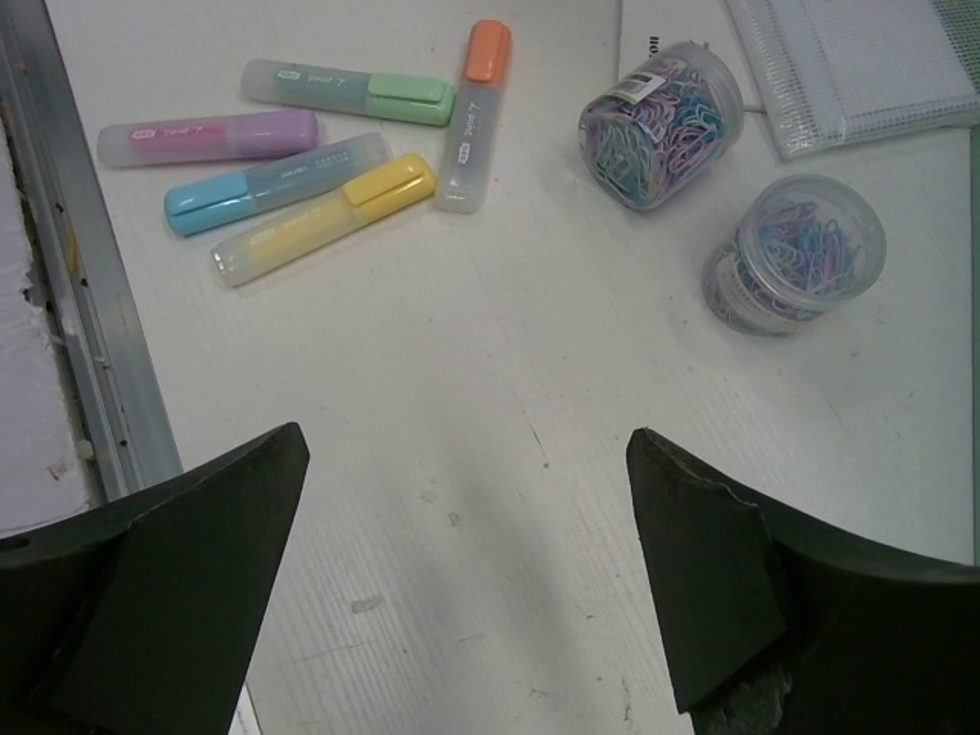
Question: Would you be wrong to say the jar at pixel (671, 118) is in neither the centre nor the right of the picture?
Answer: yes

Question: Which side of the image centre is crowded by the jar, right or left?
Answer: right

